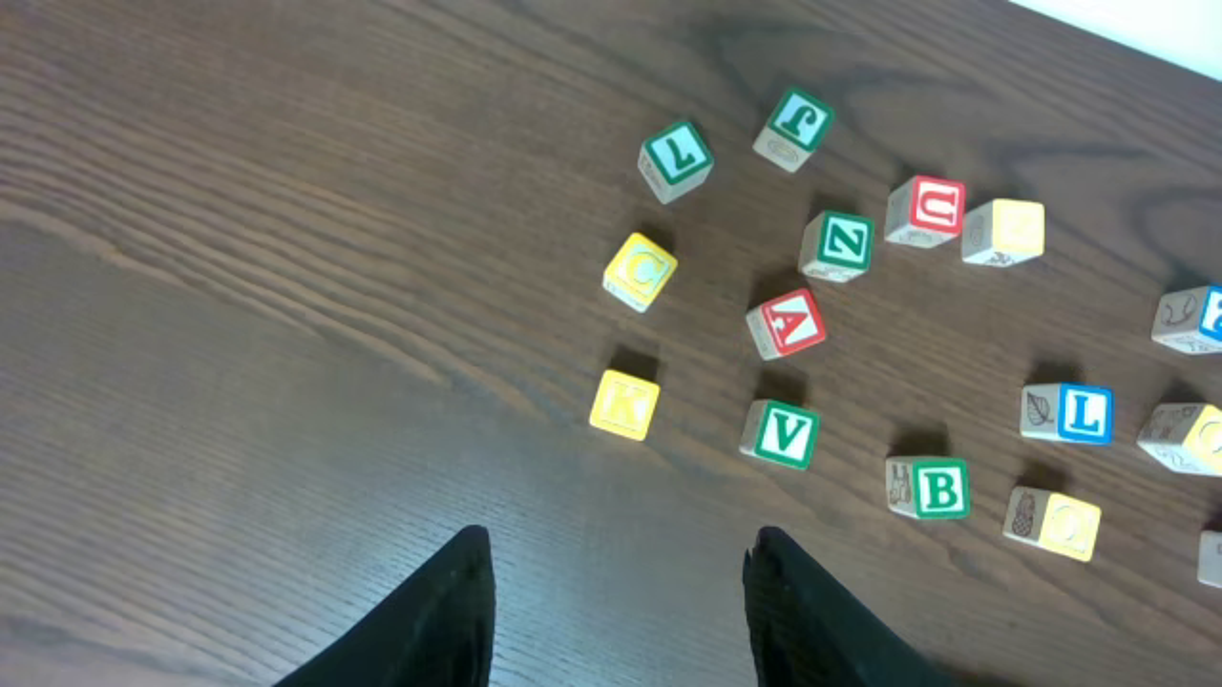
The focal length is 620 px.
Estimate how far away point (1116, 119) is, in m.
0.388
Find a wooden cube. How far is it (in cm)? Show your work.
Location: (1051, 518)
Opposite edges: (1045, 547), (1060, 494)
Span in the image = sqrt((1060 - 1045)**2 + (547 - 494)**2) = 55 px
Actual span ~ 2.9 cm
Distance = focal length * actual span / span in the image = 620 * 2.9 / 55 = 32.7 cm
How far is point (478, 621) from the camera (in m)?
0.087
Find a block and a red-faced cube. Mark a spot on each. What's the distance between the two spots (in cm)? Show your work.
Block: pixel (799, 123), depth ~ 34.4 cm
Red-faced cube: pixel (783, 323), depth ~ 33.1 cm
Offset in the image plane ~ 11.3 cm
Depth offset = 34.4 - 33.1 = 1.3 cm
Total distance = sqrt(offset in the image plane**2 + depth offset**2) = sqrt(11.3**2 + 1.3**2) = 11.4 cm
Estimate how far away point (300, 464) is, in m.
0.338
